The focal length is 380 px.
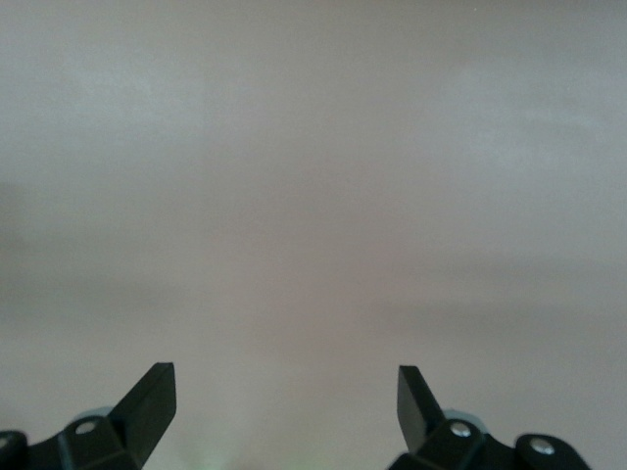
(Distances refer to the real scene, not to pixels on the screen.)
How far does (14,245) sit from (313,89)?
51.4 centimetres

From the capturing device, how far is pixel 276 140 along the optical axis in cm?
54.8

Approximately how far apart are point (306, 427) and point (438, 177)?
1.501 feet

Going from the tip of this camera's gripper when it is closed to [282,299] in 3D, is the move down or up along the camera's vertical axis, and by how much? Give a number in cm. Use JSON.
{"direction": "down", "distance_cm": 3.8}

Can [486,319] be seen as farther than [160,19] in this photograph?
Yes

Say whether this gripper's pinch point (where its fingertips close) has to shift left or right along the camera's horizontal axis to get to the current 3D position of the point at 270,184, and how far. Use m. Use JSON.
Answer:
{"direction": "left", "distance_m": 0.056}

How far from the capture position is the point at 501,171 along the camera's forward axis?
1.814 feet

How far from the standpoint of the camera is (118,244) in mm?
578

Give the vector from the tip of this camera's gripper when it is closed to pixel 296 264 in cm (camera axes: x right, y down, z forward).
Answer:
(-1.9, -1.6, 41.7)

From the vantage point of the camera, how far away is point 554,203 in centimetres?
56.0

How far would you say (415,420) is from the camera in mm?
121

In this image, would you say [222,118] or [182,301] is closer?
[222,118]

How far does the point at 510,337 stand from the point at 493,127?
327 millimetres

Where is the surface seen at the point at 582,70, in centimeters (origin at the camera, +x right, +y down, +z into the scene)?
(37.3, -23.4, 52.6)

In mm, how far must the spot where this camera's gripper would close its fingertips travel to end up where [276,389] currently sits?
497

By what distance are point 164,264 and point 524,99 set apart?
584mm

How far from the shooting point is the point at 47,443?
0.350ft

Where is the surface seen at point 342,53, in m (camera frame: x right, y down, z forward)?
(0.037, -0.255, 0.526)

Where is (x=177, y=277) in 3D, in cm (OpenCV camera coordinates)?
(-21.4, 6.4, 58.7)

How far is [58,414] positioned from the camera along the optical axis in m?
0.632

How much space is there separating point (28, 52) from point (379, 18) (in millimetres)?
493

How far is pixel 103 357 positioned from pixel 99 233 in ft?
0.677

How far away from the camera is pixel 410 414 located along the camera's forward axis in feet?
0.420

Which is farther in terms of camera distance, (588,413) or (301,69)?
(588,413)

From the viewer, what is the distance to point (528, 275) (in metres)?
0.581
